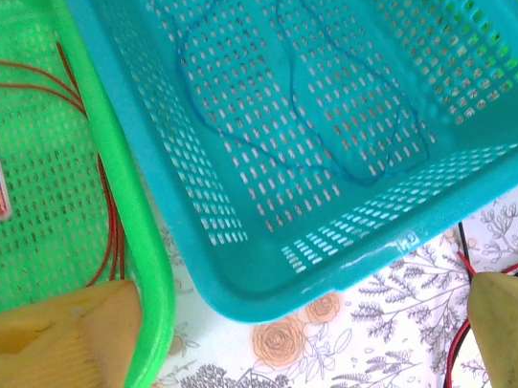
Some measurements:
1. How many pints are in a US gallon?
Eight pints
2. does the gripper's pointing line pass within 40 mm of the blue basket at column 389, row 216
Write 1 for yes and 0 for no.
0
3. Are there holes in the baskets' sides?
Yes, there are.
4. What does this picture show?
A teal plastic basket holding a thin blue cord sits beside a green basket with reddish wires on a floral-patterned surface, with yellowish gripper fingers at the edges.
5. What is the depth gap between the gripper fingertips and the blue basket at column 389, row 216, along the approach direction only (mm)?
approx. 120 mm
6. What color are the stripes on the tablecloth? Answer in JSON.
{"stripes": null, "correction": "The tablecloth has a floral pattern, not stripes."}
